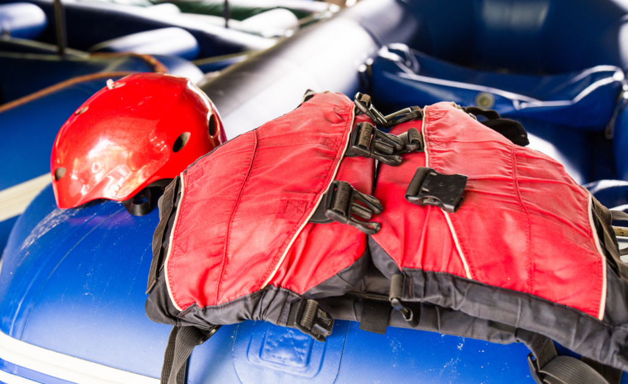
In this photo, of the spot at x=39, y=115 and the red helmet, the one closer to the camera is the red helmet.
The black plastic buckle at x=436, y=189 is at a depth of 22 inches.
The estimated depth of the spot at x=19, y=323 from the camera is 27 inches.
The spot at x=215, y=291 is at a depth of 22 inches.
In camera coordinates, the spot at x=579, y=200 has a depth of 23 inches.
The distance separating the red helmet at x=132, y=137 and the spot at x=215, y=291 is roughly 11 inches.
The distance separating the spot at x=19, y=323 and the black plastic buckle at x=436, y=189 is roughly 21 inches.
